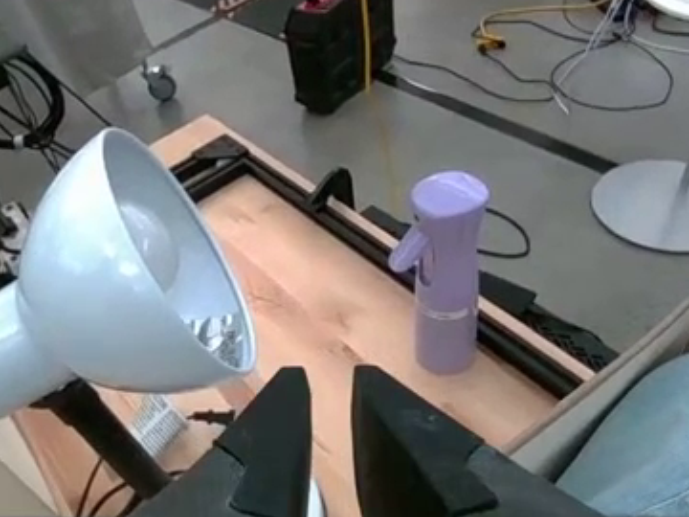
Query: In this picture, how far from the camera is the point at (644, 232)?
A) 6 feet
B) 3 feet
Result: A
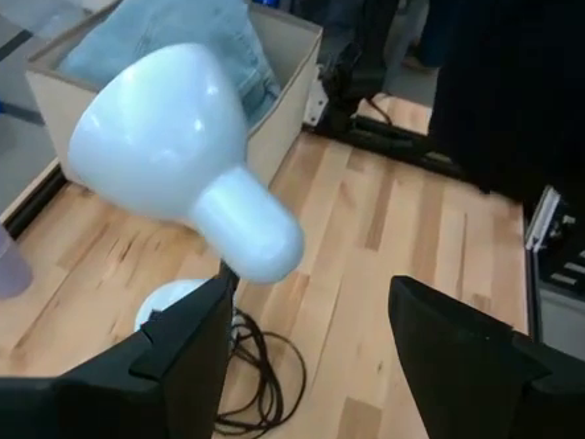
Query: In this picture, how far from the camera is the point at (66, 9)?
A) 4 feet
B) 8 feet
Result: B
